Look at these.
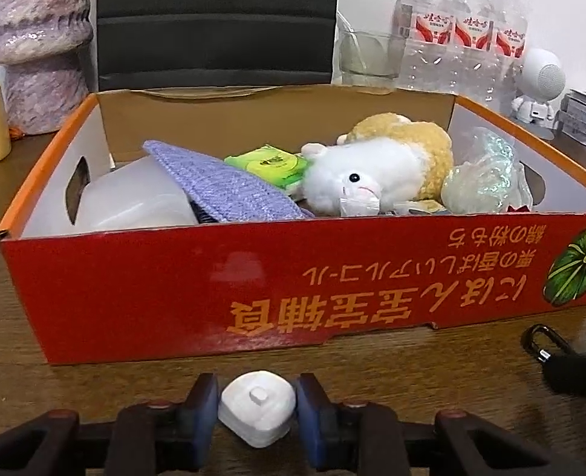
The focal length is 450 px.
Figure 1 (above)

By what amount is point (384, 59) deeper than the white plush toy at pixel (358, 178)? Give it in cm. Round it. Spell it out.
Twenty-eight centimetres.
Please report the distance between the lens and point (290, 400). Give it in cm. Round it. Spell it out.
Fourteen centimetres.
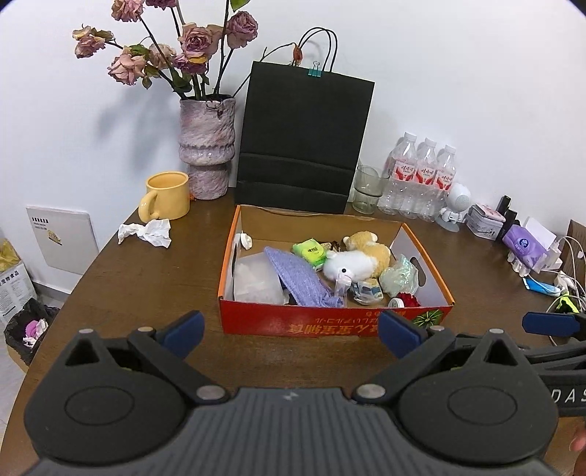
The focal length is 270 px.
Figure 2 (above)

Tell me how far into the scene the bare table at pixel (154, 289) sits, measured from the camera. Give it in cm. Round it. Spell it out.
Thirty-nine centimetres.
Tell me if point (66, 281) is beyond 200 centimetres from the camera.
No.
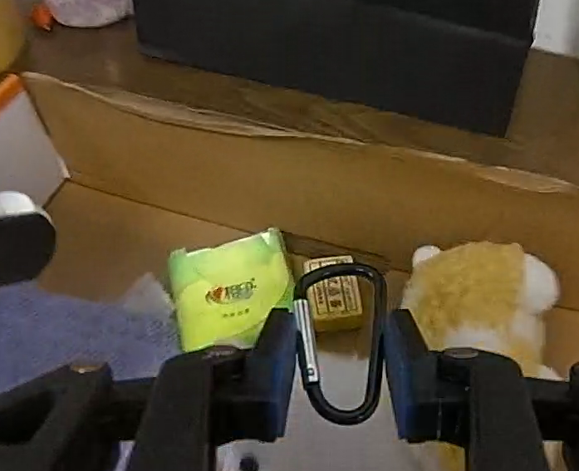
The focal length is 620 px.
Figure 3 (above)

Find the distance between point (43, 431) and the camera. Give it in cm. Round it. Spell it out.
Seven centimetres.
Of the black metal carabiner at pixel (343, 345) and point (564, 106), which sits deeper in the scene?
Point (564, 106).
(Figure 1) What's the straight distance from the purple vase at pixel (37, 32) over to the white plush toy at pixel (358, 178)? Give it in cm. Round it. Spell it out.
Thirty-eight centimetres.
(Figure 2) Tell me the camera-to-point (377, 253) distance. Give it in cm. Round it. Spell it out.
Forty-four centimetres.
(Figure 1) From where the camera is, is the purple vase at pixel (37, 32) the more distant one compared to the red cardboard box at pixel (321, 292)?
Yes.
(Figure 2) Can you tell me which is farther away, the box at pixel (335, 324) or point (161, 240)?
Point (161, 240).
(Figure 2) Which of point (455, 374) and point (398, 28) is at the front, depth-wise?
Point (455, 374).
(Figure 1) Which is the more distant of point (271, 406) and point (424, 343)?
Point (424, 343).
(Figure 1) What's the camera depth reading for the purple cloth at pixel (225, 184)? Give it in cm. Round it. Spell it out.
Twenty-three centimetres.
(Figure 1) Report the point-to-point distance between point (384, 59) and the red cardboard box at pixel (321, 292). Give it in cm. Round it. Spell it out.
Forty-eight centimetres.
